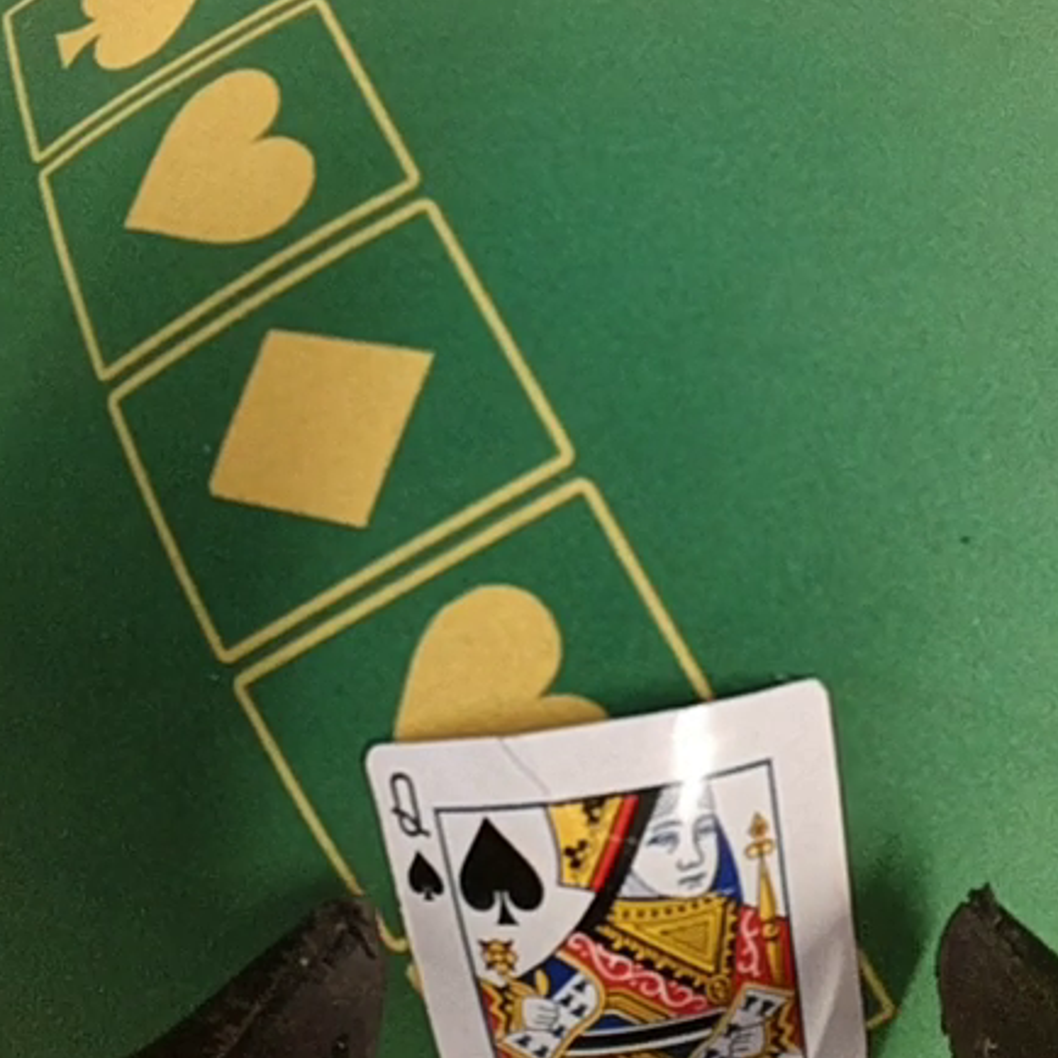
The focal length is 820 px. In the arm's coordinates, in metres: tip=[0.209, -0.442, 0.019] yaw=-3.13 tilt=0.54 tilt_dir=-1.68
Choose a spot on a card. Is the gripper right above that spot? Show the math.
Card: at (625, 891)
Where the gripper would land: (658, 941)
Gap right in the picture ≈ -0.004 m
Gap up in the picture ≈ 0.007 m
Picture right, in the arm's axes = (cos(yaw), sin(yaw)) = (cos(-3.13), sin(-3.13)) = (-1.000, -0.012)
Picture up, in the arm's axes = (-sin(yaw), cos(yaw)) = (0.012, -1.000)
Move = gap right × picture right + gap up × picture up = -0.004 × (-1.000, -0.012) + 0.007 × (0.012, -1.000) = (0.004, -0.007) m
New position = tip + move = (0.209, -0.442) + (0.004, -0.007) = (0.213, -0.449) m
Length of the move = √(0.004² + (-0.007)²) = 0.008 m
Lined up (within 0.02 m)? 0.008 < 0.02, so yes
